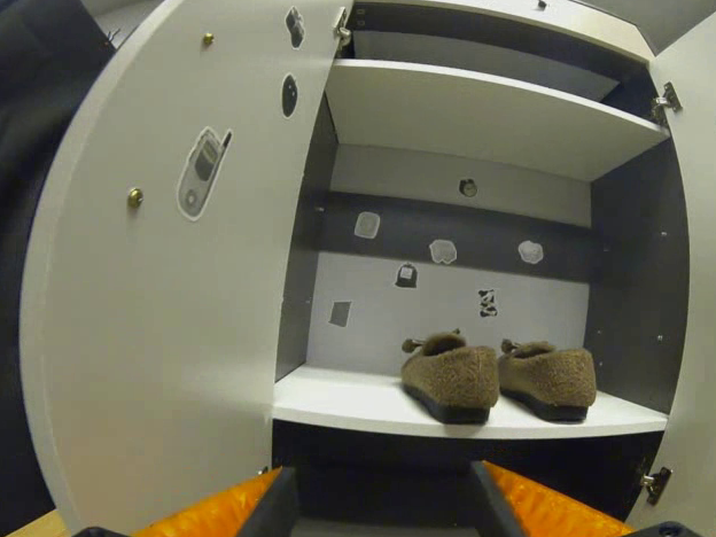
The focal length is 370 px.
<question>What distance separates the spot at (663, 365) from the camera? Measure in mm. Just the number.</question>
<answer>363</answer>
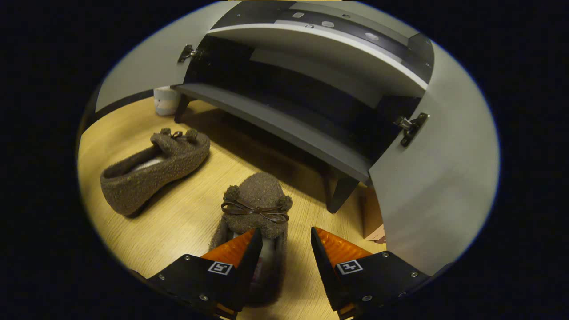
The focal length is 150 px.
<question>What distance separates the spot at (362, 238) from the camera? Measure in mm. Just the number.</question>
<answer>214</answer>
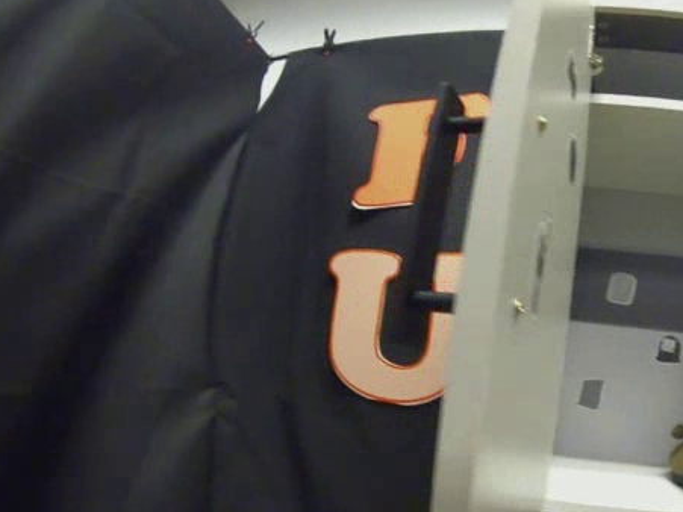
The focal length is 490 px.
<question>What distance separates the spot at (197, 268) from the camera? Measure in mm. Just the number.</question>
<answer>975</answer>
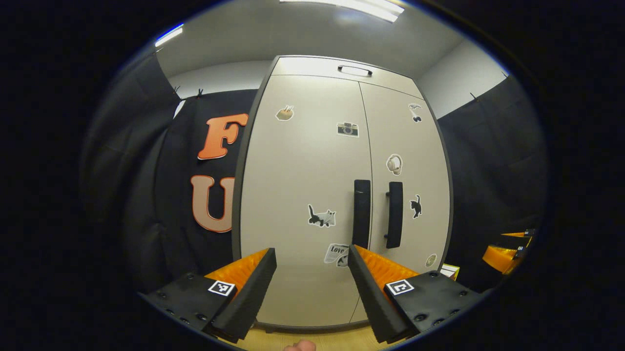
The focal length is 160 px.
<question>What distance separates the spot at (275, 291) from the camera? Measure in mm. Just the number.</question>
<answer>233</answer>
